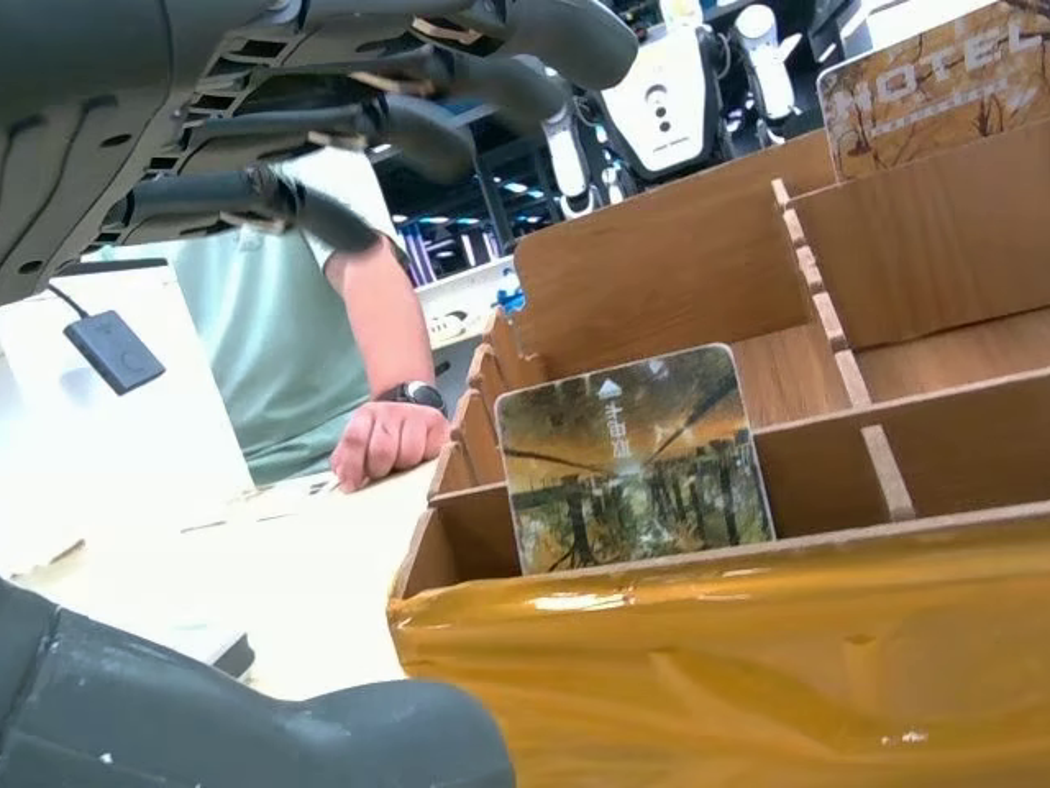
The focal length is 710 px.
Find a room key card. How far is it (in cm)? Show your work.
Pixel: (635, 462)
Endpoints: (507, 484), (751, 440)
Apparent size = √((751 − 507)² + (484 − 440)²) = 248 px
Actual size ≈ 5.3 cm
Distance = focal length × actual size ÷ apparent size = 710 × 5.3 ÷ 248 = 15.2 cm
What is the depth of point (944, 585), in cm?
10.9
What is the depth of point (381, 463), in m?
0.600
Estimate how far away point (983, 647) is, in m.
0.109
